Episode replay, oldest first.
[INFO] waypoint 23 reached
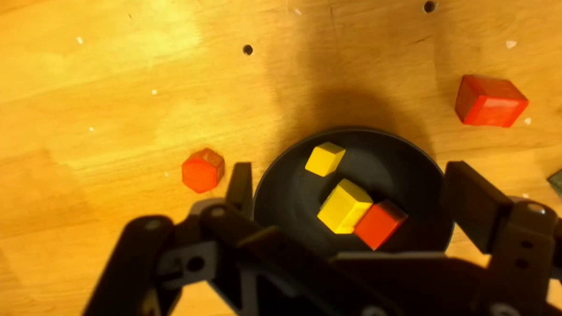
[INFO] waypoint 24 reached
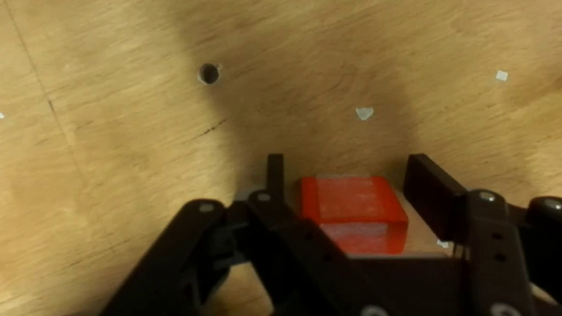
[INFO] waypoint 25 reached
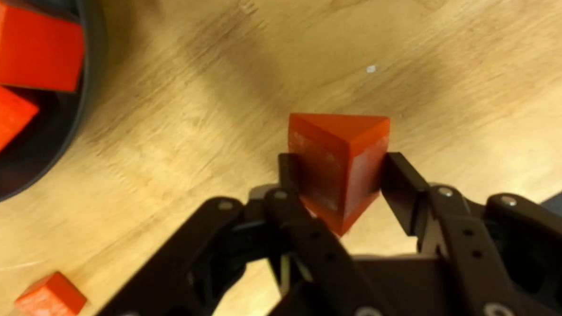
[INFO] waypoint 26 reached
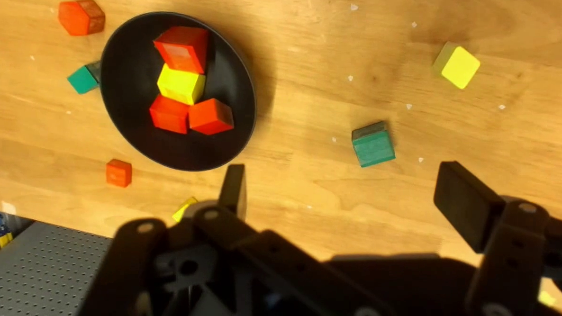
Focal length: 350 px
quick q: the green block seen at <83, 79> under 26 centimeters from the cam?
nope
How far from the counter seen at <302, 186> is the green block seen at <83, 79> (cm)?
approx 29.7 centimeters
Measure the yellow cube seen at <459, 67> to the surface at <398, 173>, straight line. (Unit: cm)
I'd say 14.6 centimeters.
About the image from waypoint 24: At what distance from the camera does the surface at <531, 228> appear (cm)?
The depth is 11.0 centimeters.
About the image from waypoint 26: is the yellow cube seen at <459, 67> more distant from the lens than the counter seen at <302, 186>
nope
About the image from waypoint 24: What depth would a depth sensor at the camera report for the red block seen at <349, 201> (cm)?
Its depth is about 14.6 centimeters.
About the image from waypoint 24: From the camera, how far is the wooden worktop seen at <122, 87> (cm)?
Looks like 17.0 centimeters.
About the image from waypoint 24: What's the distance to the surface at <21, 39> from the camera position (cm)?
The camera is 17.1 centimeters from the surface at <21, 39>.
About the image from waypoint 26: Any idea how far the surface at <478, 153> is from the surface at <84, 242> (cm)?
Straight line: 116.1 centimeters.
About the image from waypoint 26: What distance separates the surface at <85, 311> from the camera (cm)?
The depth is 7.4 centimeters.
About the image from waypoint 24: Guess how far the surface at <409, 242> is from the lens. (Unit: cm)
Close to 16.8 centimeters.
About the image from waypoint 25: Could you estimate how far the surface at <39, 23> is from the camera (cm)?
Depth: 16.7 centimeters.
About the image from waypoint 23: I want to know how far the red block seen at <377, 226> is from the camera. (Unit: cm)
About 31.6 centimeters from the camera.
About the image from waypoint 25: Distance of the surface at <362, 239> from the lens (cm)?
About 25.5 centimeters from the camera.
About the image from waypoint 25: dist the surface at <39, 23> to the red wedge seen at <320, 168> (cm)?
I get 15.0 centimeters.
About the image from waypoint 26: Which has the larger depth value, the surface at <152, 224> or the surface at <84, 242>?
The surface at <84, 242> is further.
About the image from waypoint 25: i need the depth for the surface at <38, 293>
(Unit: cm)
Somewhere near 25.0 centimeters.
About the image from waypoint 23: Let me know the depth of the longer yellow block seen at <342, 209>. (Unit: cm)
That's 31.7 centimeters.
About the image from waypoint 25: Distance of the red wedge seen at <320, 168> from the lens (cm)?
Roughly 15.4 centimeters.
